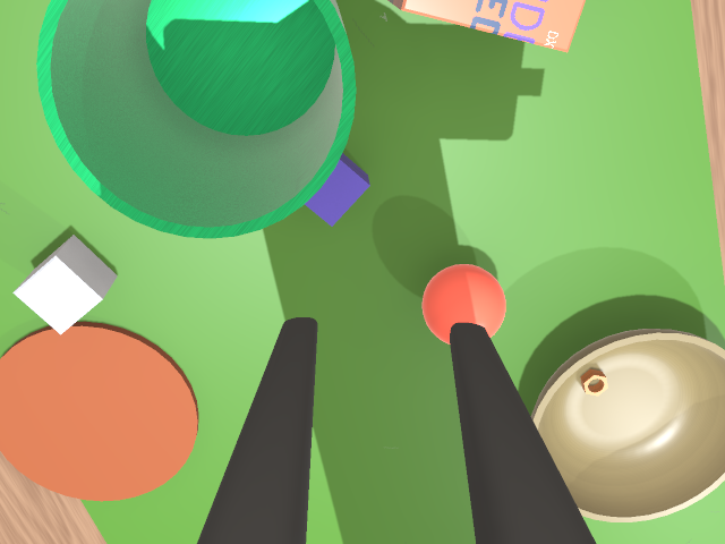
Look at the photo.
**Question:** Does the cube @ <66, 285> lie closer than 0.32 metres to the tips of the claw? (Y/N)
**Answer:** Y

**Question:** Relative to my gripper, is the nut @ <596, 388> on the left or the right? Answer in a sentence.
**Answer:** Measured against the claw, the nut @ <596, 388> lies right.

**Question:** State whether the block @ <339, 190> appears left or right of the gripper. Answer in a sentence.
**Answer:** Compared with the jaws, the block @ <339, 190> is off to the left.

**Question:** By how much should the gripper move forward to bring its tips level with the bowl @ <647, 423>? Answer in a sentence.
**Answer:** Moving straight along its axis, the tool tip reaches the level of the bowl @ <647, 423> after 11.8 centimetres.

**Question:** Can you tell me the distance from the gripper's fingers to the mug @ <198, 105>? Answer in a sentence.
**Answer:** The gap from the gripper tips to the mug @ <198, 105> is around 15.7 centimetres.

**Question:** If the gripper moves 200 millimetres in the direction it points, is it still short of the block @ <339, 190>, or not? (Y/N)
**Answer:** N

